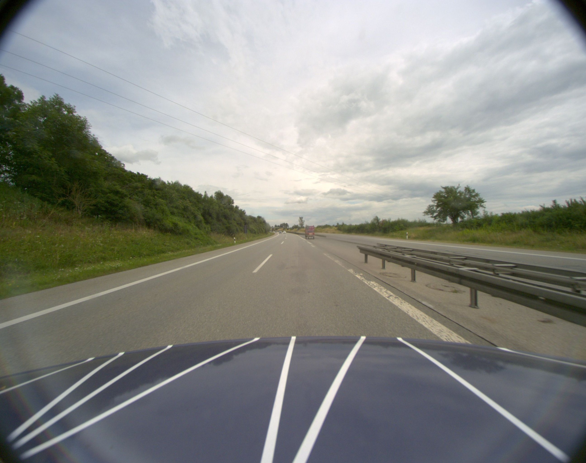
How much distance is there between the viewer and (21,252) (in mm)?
9595

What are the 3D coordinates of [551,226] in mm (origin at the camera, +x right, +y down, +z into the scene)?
(22102, -647, 17659)

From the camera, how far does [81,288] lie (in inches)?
269

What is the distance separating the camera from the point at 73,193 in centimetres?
1672

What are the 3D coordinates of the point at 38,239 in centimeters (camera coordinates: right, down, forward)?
(-1380, 33, 1112)

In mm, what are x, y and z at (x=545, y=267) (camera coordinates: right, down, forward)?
(10672, 1420, 8735)

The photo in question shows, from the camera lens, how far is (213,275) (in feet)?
26.9

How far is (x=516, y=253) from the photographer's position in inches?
499

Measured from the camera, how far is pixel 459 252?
14.0 meters

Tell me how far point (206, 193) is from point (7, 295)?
29935 millimetres

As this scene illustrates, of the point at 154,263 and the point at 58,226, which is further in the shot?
the point at 58,226

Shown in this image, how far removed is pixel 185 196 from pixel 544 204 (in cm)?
3996

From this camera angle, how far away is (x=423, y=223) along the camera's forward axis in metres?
41.0

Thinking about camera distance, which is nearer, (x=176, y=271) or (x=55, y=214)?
(x=176, y=271)

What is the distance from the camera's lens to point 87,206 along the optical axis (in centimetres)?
1564

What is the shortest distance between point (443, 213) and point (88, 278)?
39043 mm

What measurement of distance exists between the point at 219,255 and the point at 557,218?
1099 inches

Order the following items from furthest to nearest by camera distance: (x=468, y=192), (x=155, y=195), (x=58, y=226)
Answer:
(x=468, y=192) > (x=155, y=195) > (x=58, y=226)

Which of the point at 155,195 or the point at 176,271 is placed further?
the point at 155,195

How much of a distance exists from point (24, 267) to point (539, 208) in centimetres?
3916

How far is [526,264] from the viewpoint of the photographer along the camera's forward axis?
9258 millimetres

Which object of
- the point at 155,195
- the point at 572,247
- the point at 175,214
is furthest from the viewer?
the point at 175,214

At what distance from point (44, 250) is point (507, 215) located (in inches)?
1518
